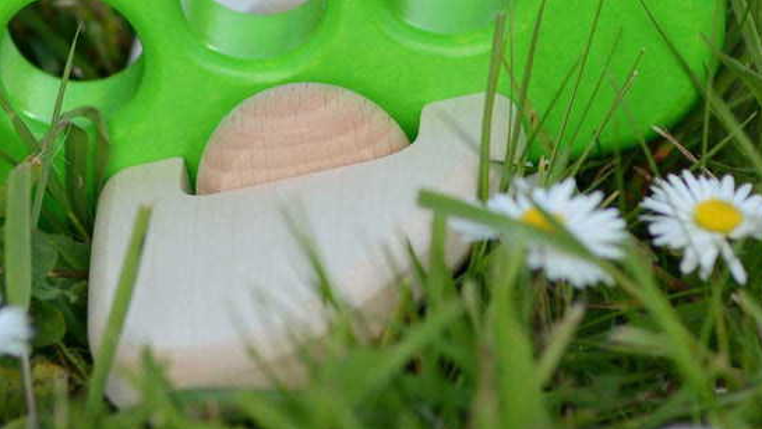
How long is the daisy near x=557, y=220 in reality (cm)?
Looks like 2.3 centimetres.
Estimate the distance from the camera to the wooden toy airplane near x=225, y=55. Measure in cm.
The camera is 32.1 centimetres from the wooden toy airplane near x=225, y=55.
